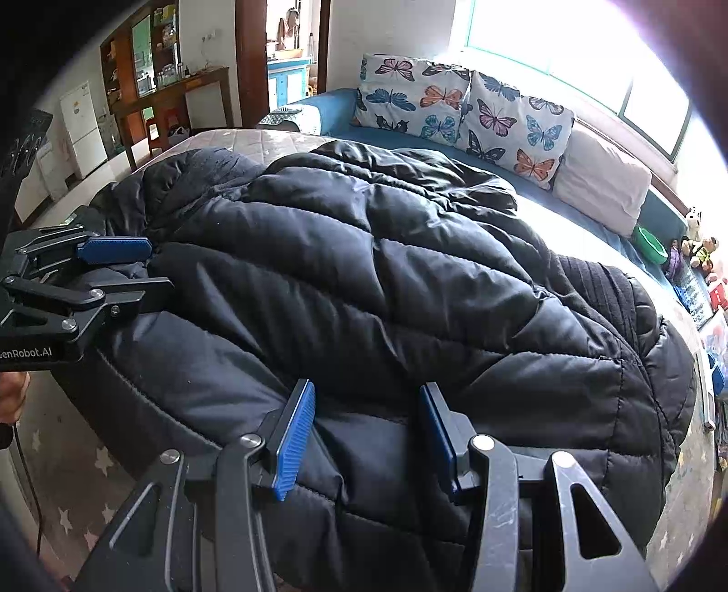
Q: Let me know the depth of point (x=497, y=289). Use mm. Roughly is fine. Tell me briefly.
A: It's roughly 120 mm from the lens.
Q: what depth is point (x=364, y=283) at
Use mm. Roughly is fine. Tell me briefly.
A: Somewhere near 124 mm.
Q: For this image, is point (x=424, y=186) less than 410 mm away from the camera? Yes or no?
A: yes
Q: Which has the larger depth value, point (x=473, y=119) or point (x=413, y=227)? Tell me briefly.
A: Point (x=473, y=119), I'd say.
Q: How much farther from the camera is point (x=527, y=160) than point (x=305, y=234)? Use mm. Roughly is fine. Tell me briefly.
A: Point (x=527, y=160) is farther by 966 mm.
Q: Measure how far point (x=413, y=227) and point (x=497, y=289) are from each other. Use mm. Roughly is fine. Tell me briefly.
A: ~53 mm
